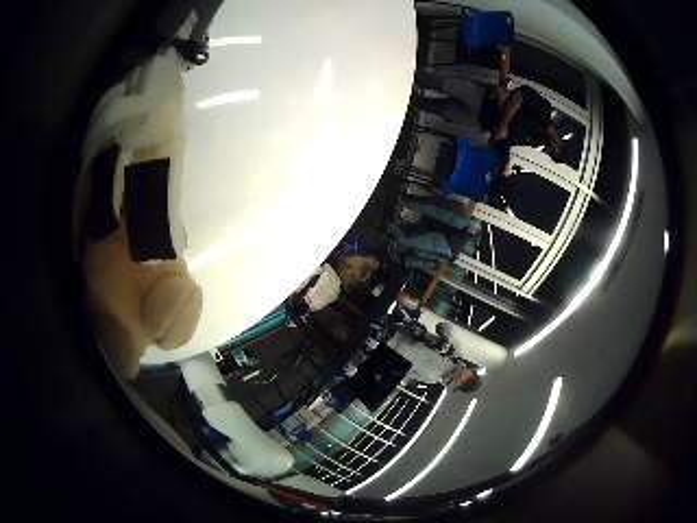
Query: If you measured straight from the surface at x=284, y=280 to the surface at x=319, y=362 with a ruler, what would you get?
Result: 112.7 in
Query: What depth does the camera see the surface at x=284, y=280 at?
Result: 11.6 in
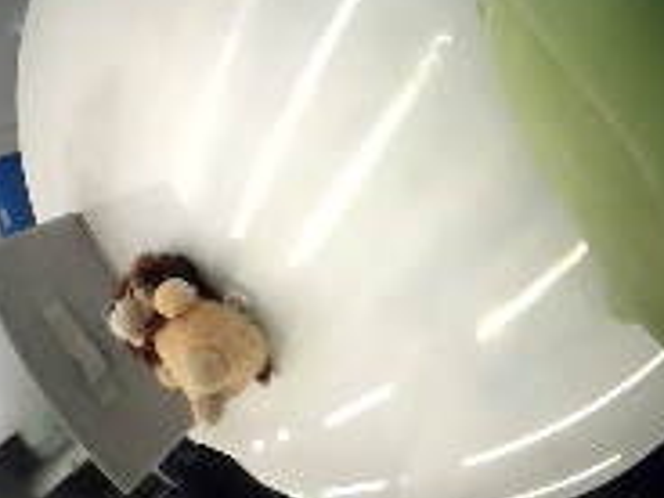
Query: If you measured straight from the surface at x=539, y=232 to the surface at x=254, y=341 with a ruler, what would you get?
Result: 7.0 in
Query: What depth does the camera see the surface at x=106, y=261 at?
Result: 10.9 in
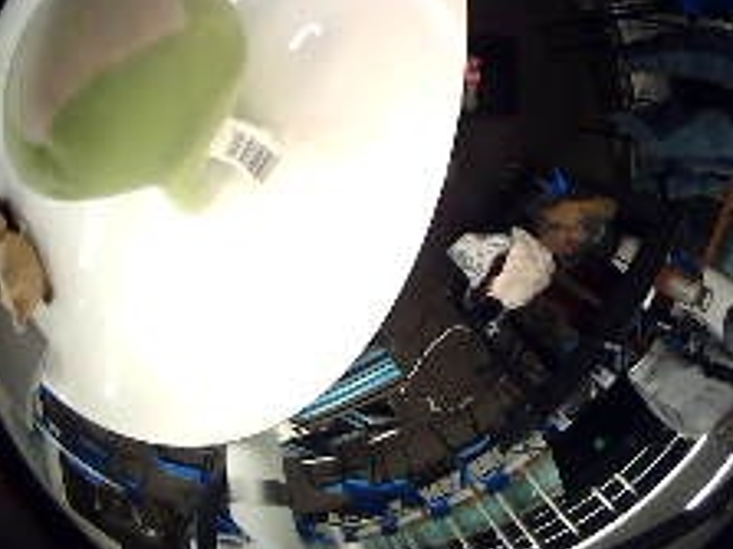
Query: If you measured straight from the surface at x=405, y=123 to the surface at x=511, y=136 with a ruler, what would you get?
Result: 44.0 in
Query: What depth does the camera see the surface at x=455, y=399 at?
Result: 93.8 in
